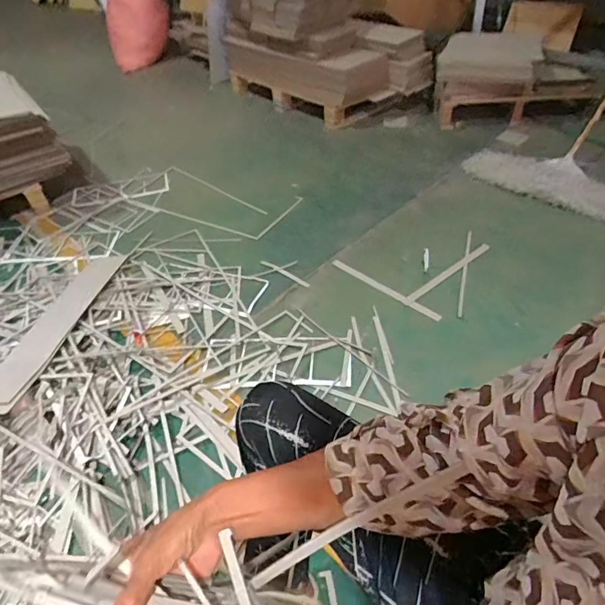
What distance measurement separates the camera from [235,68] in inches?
99.75

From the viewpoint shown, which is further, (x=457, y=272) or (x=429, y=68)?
(x=429, y=68)

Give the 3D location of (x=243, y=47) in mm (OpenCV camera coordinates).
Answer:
(-318, -1386, 2371)

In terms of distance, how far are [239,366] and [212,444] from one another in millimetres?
222

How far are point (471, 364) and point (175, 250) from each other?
105.4 centimetres

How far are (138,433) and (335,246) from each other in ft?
2.864

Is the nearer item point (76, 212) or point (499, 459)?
point (499, 459)

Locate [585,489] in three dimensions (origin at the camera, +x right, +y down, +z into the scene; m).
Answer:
(0.155, 0.102, 0.239)

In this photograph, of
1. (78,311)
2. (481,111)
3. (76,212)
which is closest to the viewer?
(78,311)

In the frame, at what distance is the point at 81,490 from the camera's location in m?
0.920

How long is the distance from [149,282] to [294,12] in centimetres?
147.8

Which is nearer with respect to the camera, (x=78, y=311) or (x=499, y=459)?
(x=499, y=459)

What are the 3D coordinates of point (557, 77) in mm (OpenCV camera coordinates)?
(1143, -1006, 1955)

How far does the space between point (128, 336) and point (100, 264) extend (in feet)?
1.329

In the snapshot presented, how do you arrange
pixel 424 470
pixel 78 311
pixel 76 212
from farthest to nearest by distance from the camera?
1. pixel 76 212
2. pixel 78 311
3. pixel 424 470

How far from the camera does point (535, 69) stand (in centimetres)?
188.9

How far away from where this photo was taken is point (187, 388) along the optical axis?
110.7 cm

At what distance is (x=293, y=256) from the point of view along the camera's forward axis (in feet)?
5.084

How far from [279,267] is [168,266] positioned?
14.99 inches

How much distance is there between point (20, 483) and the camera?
95.9 cm

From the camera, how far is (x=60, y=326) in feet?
4.140

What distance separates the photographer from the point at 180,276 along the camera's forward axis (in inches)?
57.23

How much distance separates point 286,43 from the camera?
6.894ft
